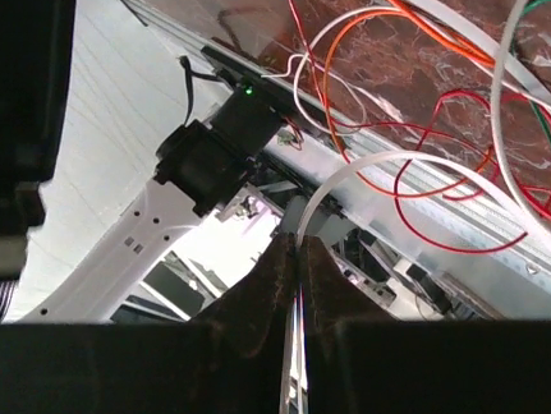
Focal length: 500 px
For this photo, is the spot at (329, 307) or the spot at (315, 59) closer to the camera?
spot at (329, 307)
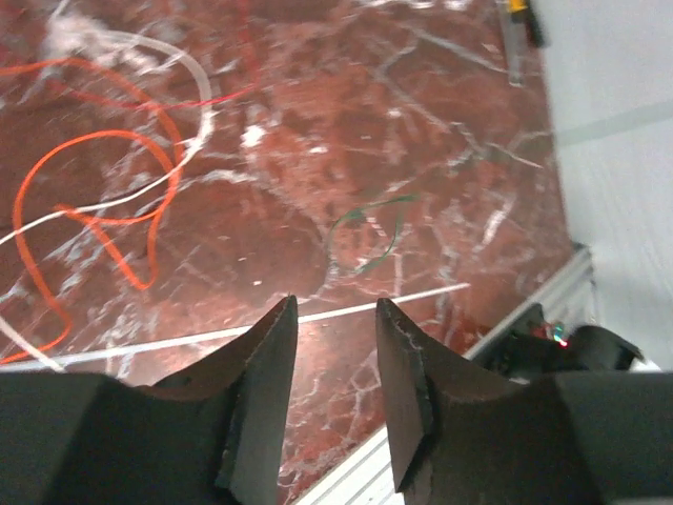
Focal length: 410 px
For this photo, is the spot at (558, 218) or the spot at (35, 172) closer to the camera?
spot at (35, 172)
